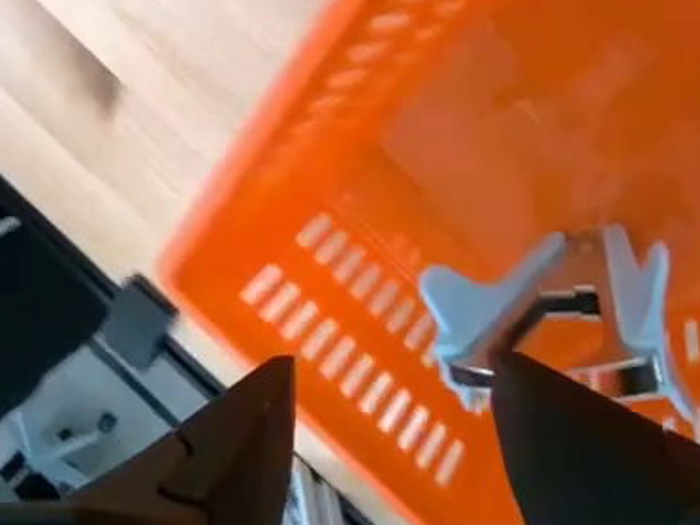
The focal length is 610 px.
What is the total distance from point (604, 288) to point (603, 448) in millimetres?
74

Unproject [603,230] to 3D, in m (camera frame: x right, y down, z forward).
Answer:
(0.063, -0.008, 0.154)

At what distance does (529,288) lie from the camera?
14.4 cm

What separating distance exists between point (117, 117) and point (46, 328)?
1.480 feet

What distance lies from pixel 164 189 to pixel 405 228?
0.315ft

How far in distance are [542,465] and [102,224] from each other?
216 millimetres

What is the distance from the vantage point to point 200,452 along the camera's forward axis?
0.221 ft

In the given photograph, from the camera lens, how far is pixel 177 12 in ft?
0.586

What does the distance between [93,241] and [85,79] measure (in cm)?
7.7

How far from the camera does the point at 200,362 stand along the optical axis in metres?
0.271

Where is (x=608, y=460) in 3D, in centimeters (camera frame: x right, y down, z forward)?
(2.9, 2.2, 6.9)

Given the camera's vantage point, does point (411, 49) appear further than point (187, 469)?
Yes

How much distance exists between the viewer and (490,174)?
160mm

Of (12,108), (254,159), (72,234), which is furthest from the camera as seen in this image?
(72,234)

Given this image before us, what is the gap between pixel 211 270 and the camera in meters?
0.154

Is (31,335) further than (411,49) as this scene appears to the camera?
Yes

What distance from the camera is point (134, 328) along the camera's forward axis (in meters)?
0.272

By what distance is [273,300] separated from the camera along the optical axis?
0.164m

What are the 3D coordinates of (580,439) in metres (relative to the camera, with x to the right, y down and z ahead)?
(0.028, 0.022, 0.075)

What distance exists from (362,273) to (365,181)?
2.8 cm

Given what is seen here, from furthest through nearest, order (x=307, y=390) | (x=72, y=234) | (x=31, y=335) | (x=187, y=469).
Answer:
(x=31, y=335) → (x=72, y=234) → (x=307, y=390) → (x=187, y=469)

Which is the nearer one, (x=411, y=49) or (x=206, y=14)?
(x=411, y=49)

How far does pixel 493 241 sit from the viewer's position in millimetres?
171
